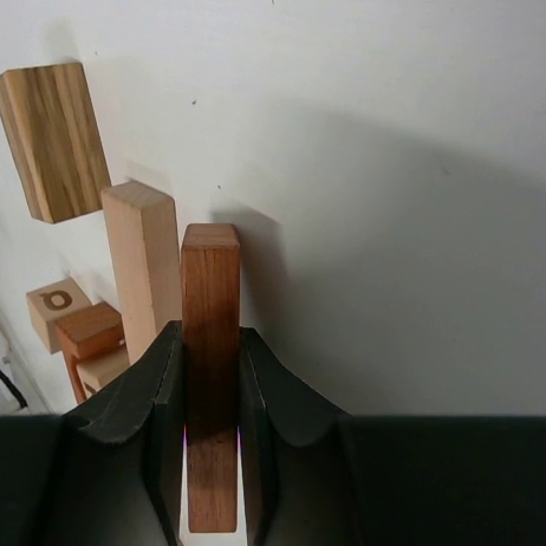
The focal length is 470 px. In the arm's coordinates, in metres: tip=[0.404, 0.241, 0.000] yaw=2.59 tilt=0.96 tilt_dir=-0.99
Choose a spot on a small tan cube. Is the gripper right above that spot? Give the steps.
Small tan cube: at (51, 303)
Going straight down, the gripper lands at: (237, 322)
Gap right in the image ≈ -0.149 m
Gap up in the image ≈ -0.061 m (measured parallel to the ground, though from here the point appears above the landing spot)
Image right, in the arm's axes = (cos(yaw), sin(yaw)) = (cos(2.59), sin(2.59)) = (-0.852, 0.524)
Image up, in the arm's axes = (-sin(yaw), cos(yaw)) = (-0.524, -0.852)
Move = gap right · image right + gap up · image up = -0.149 · (-0.852, 0.524) + (-0.061) · (-0.524, -0.852) = (0.159, -0.026) m
New position = tip + move = (0.404, 0.241) + (0.159, -0.026) = (0.563, 0.215) m
Length of the move = √(0.159² + (-0.026)²) = 0.161 m
Lined up (within 0.02 m)? 0.161 ≥ 0.02, so no
